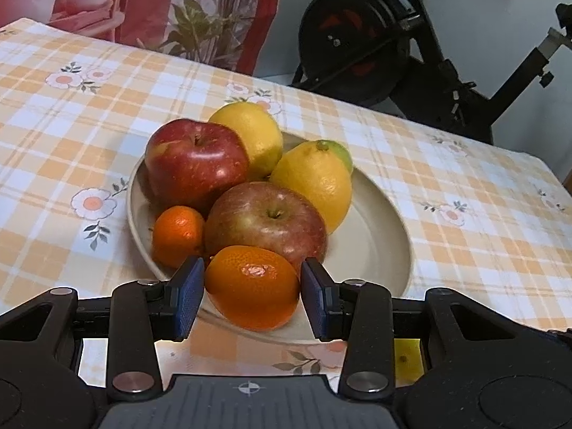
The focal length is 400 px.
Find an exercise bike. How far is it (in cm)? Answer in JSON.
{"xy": [359, 28], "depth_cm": 130.7}
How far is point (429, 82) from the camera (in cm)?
119.3
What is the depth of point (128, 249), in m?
0.234
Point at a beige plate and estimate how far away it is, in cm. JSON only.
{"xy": [368, 246], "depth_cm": 28.2}
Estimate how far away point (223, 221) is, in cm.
19.7
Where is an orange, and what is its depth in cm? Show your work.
Position in the image: (250, 284)
Opposite edges: (243, 328), (259, 248)
Size in the image = √((259 - 243)² + (328 - 248)²) = 82 px
Actual size ≈ 3.2 cm
Depth = focal length × actual size / size in the image = 400 × 3.2 / 82 = 15.6 cm
